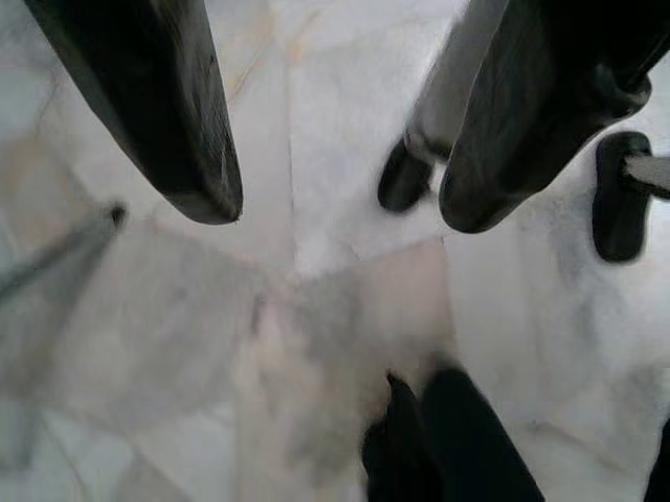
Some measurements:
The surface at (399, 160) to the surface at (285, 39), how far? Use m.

0.246

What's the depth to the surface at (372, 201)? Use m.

0.600

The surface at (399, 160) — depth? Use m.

0.555

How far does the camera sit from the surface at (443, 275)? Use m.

0.602

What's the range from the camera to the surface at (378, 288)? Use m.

0.606

